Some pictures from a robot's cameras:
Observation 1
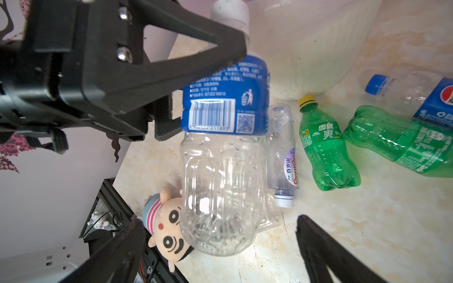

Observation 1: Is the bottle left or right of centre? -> right
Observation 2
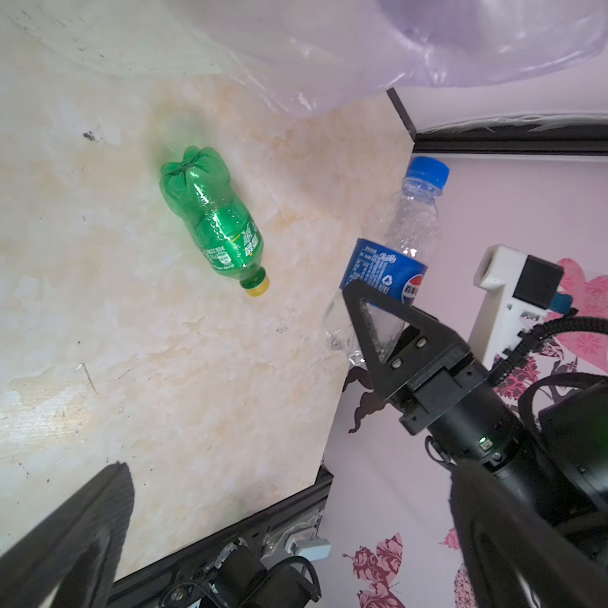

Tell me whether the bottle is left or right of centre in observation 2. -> left
